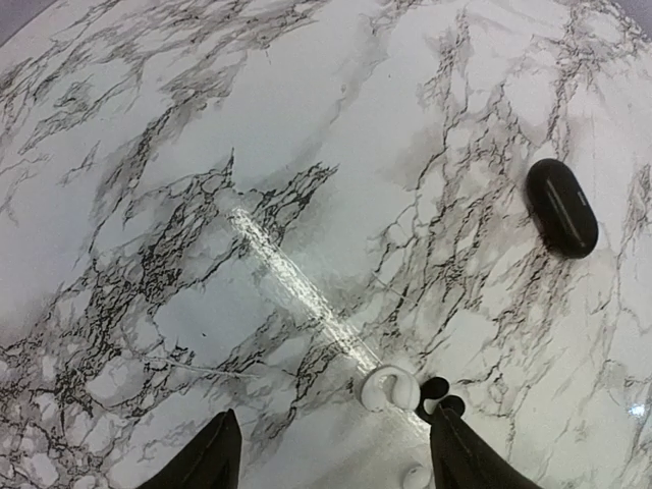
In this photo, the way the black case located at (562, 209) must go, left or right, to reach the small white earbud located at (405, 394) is left.
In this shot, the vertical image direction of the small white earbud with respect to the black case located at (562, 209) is down.
